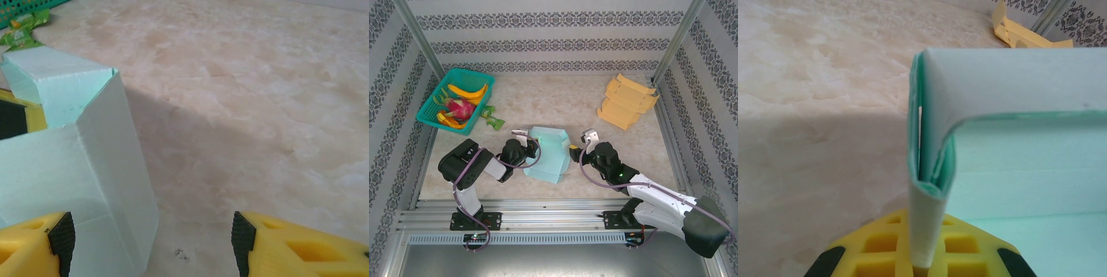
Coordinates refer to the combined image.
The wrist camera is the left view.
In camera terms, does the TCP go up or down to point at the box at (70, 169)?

Up

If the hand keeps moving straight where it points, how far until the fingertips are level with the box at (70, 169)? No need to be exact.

17 millimeters

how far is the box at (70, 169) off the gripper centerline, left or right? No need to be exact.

Left 32 millimeters

